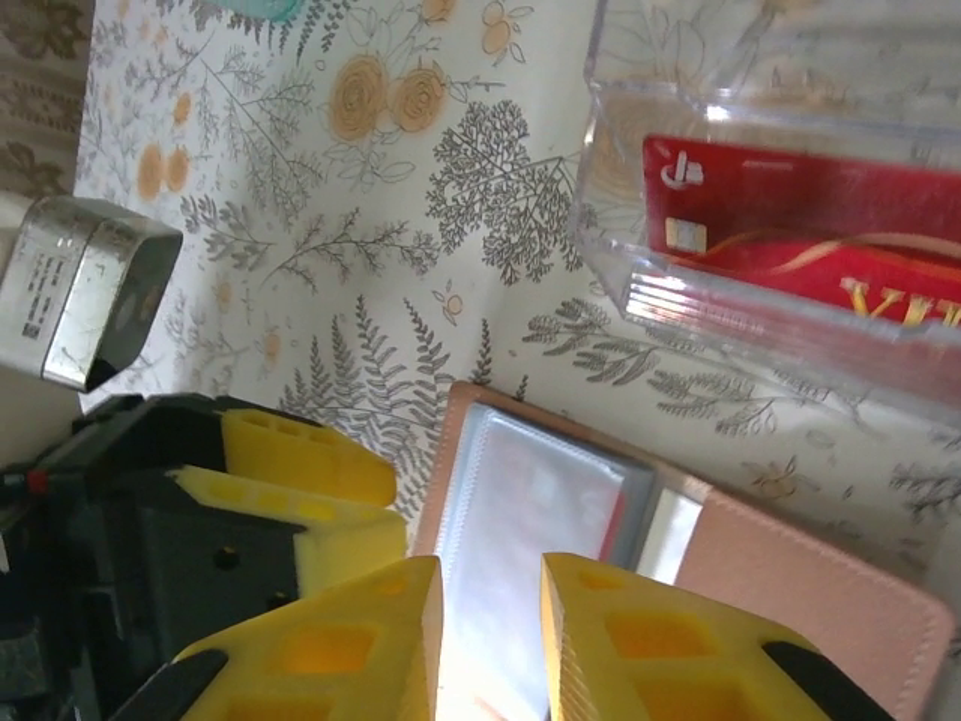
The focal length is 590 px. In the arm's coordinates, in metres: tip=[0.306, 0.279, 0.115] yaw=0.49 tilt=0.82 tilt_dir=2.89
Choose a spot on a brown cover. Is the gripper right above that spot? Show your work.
Brown cover: at (876, 624)
Spot straight below the gripper: (691, 503)
Offset right in the picture ≈ 0.044 m
Offset up in the picture ≈ -0.022 m
Picture right, in the arm's axes = (cos(yaw), sin(yaw)) = (cos(0.49), sin(0.49)) = (0.882, 0.471)
Picture up, in the arm's axes = (-sin(yaw), cos(yaw)) = (-0.471, 0.882)
Move = offset right × picture right + offset up × picture up = 0.044 × (0.882, 0.471) + (-0.022) × (-0.471, 0.882) = (0.049, 0.001) m
Target = tip + move = (0.306, 0.279) + (0.049, 0.001) = (0.355, 0.280) m
Length of the move = √(0.049² + 0.001²) = 0.049 m
Lined up (within 0.02 m)? 0.049 ≥ 0.02, so no
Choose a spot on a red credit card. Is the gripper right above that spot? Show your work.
Red credit card: at (859, 236)
Spot straight below the gripper: (691, 503)
Offset right in the picture ≈ 0.048 m
Offset up in the picture ≈ 0.062 m
Picture right, in the arm's axes = (cos(yaw), sin(yaw)) = (cos(0.49), sin(0.49)) = (0.882, 0.471)
Picture up, in the arm's axes = (-sin(yaw), cos(yaw)) = (-0.471, 0.882)
Move = offset right × picture right + offset up × picture up = 0.048 × (0.882, 0.471) + 0.062 × (-0.471, 0.882) = (0.013, 0.077) m
Target = tip + move = (0.306, 0.279) + (0.013, 0.077) = (0.319, 0.356) m
Length of the move = √(0.013² + 0.077²) = 0.078 m
Lined up (within 0.02 m)? 0.078 ≥ 0.02, so no
